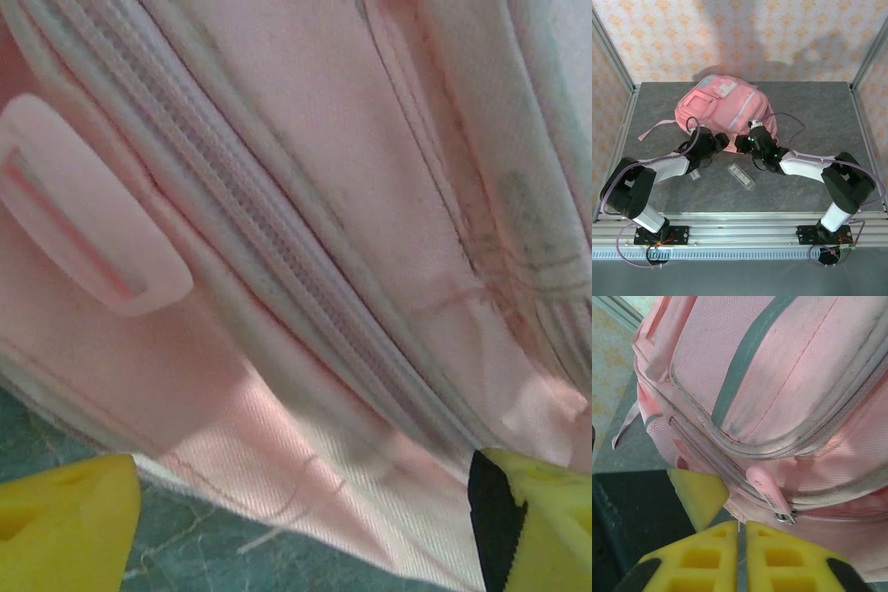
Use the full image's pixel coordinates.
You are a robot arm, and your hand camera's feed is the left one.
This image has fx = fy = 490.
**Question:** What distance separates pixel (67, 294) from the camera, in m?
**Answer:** 0.117m, roughly.

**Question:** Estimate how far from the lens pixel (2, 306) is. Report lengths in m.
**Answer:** It's about 0.113m away.

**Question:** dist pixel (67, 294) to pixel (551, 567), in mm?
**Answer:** Straight line: 110mm.

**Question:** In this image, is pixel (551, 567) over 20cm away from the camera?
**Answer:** No.

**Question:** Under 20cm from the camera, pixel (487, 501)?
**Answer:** Yes.

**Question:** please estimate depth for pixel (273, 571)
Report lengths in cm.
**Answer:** Approximately 16.5cm.

